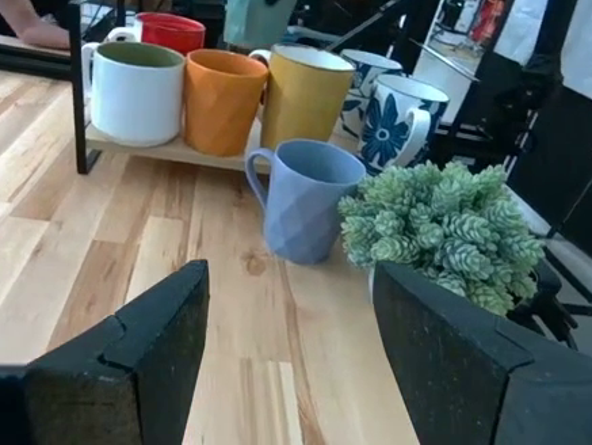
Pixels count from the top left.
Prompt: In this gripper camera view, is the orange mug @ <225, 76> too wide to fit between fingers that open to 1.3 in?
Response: yes

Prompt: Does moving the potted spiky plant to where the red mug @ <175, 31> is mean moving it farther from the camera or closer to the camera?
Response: farther

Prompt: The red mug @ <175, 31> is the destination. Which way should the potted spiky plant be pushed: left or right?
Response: left

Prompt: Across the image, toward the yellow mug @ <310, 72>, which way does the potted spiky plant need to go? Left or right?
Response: left

